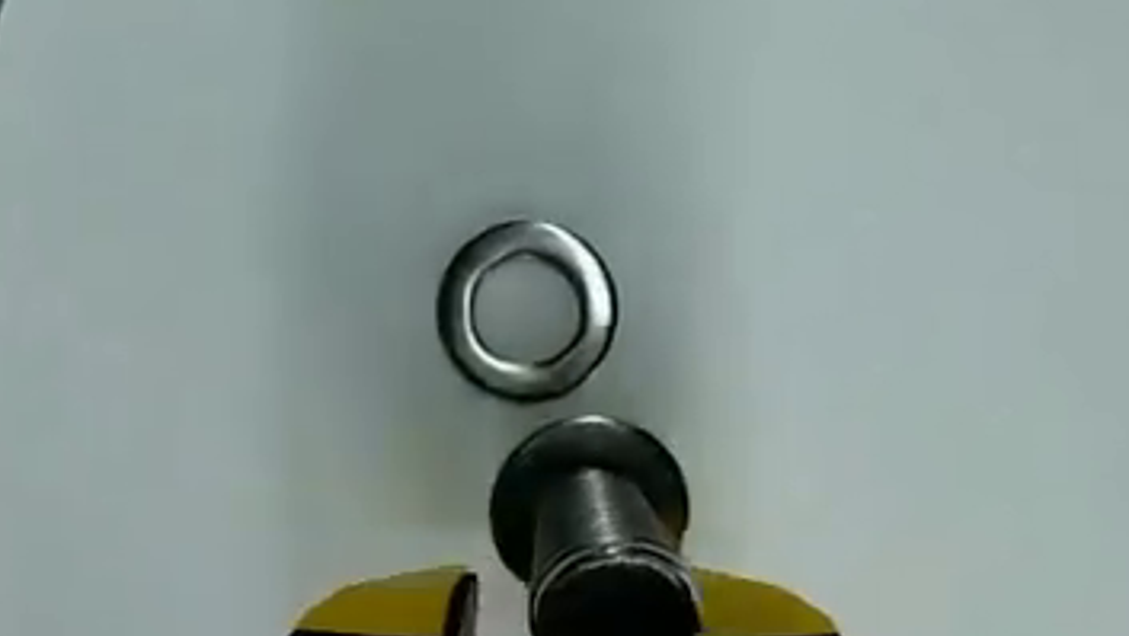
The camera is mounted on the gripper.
- How wide is the silver metal washer near column 519, row 241, for grasping purposes (centimeters)?
- That'd be about 3.7 cm.
- Estimate the distance between the camera and the silver metal washer near column 519, row 241. Use centimeters.
- Somewhere near 14.5 cm.
